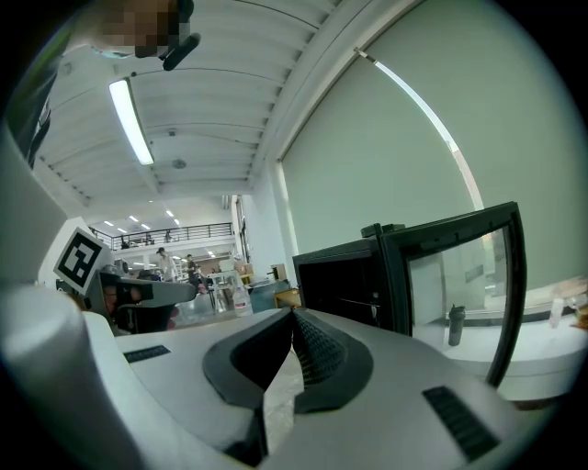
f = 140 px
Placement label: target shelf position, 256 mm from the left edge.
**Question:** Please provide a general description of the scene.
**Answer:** The photograph shows a spacious indoor area with a high white ceiling, bright strip lighting and a railed upper level in the background. A dark gripper is visible in the foreground, and a black box-shaped appliance stands to the right. Large pale green panels cover much of the wall behind it.

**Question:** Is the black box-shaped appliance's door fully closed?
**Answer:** No, the door of the appliance is standing open.

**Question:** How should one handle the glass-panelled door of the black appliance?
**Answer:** It should be moved slowly by its frame, without striking or pressing hard upon the glass panel.

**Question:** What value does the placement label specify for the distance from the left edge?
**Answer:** 256 mm

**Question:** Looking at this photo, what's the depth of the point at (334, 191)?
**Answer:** Around 119 cm.

